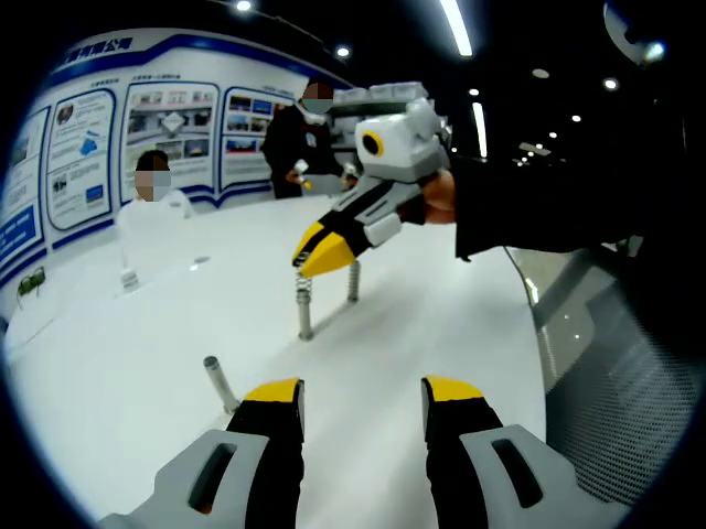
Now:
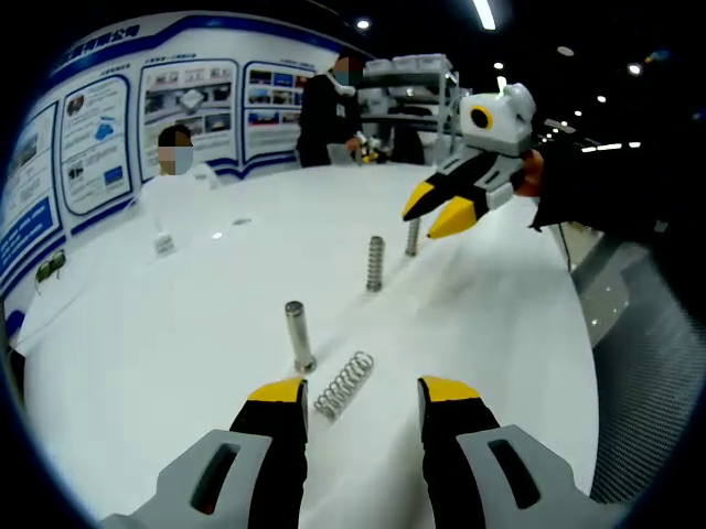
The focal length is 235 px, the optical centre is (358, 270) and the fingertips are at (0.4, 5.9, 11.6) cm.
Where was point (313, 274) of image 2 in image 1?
[254, 320]
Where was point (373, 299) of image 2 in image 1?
[306, 346]
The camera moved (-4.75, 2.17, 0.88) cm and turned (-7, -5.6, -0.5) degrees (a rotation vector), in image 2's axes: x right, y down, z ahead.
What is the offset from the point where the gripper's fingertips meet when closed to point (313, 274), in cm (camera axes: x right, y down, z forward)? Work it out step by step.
In image 1: (254, 320)
Lens distortion: too large to triangulate
Depth by eye: about 26.7 cm
Right of the camera = (x - centre x) * depth / focal length = (313 - 358) * 26.7 / 235 = -5.1 cm
Down from the camera = (y - centre y) * depth / focal length = (274 - 270) * 26.7 / 235 = 0.5 cm
From the fingertips = (right, down, depth) - fingertips = (-5.1, 0.5, 26.7) - (0.4, 5.9, 11.6) = (-5.5, -5.4, 15.1) cm
Between the fingers? no
